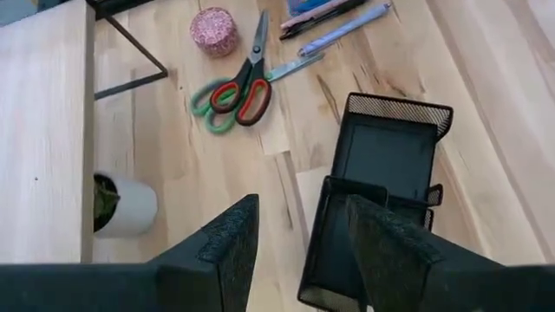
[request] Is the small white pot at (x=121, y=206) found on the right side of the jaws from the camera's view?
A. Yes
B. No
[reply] B.
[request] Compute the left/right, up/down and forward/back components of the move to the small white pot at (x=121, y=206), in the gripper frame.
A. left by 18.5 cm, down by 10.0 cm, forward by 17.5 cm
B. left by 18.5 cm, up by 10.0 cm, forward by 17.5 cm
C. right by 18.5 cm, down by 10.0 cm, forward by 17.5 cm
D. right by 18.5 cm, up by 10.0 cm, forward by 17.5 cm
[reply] A.
